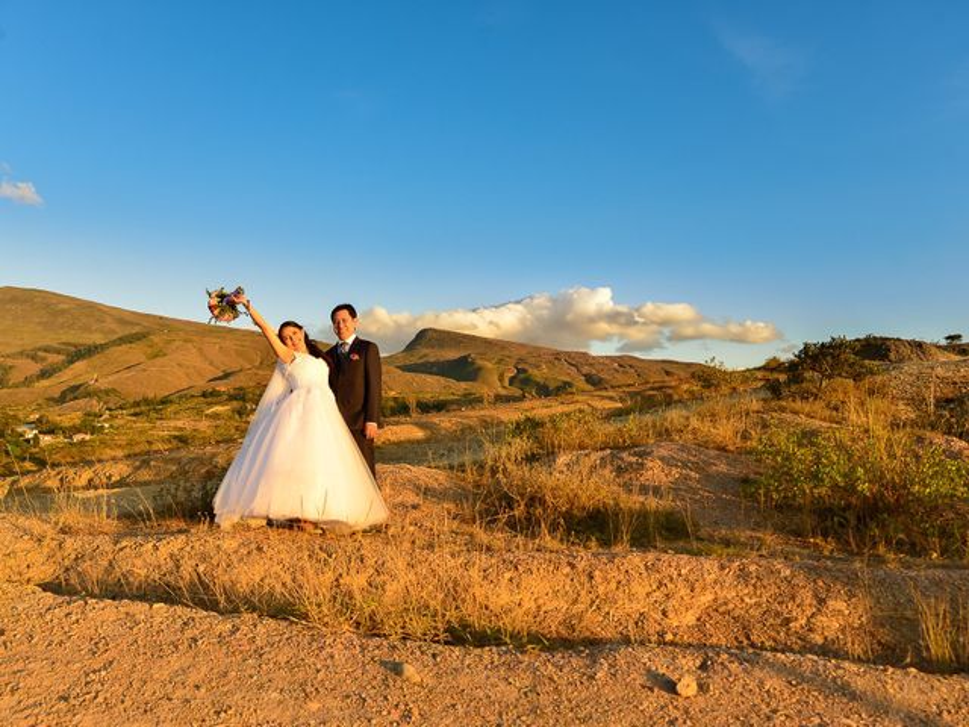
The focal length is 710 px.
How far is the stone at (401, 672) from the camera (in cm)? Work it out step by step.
Edges: (383, 660), (421, 682)
Physical span ≈ 21.7 cm
Apparent span = √((421 - 383)² + (682 - 660)²) = 44 px
Distance = focal length · physical span / apparent span = 710 · 21.7 / 44 = 350.2 cm
